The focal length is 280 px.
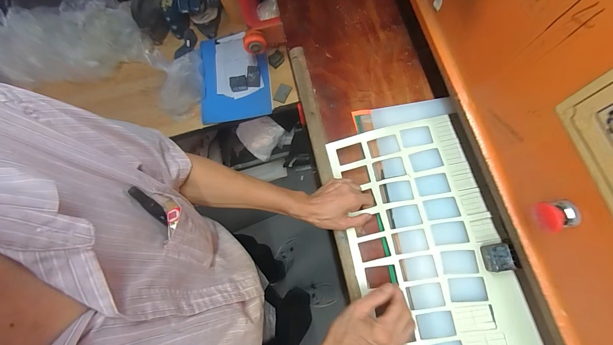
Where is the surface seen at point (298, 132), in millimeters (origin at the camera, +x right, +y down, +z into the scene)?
(-39, -185, 1316)

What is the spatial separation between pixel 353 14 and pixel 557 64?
1.669ft

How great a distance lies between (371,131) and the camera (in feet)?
1.866

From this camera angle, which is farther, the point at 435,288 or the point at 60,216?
the point at 435,288

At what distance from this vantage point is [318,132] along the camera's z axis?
1.973ft

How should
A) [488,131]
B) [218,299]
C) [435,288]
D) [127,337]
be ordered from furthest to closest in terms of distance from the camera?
[435,288] > [488,131] > [218,299] > [127,337]

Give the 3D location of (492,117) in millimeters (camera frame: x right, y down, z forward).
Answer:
(278, -82, 421)

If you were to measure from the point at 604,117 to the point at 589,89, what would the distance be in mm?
31

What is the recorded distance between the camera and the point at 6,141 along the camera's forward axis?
8.63 inches

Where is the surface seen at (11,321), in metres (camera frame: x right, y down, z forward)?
(-0.170, 0.086, 0.163)

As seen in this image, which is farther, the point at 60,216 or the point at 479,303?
the point at 479,303

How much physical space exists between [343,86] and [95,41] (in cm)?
84.7

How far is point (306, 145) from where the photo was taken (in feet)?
4.459

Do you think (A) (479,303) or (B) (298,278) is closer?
(A) (479,303)

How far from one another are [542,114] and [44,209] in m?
0.492

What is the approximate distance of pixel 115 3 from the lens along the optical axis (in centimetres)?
97.8

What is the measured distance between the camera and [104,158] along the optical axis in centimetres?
28.5

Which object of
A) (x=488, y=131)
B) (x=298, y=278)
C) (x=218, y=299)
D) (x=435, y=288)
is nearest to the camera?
(x=218, y=299)

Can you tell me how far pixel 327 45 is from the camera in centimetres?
68.5

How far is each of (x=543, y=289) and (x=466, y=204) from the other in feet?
0.536

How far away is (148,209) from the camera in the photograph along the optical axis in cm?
32.7

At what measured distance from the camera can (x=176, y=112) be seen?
91.2cm

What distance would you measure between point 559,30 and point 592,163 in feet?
0.472
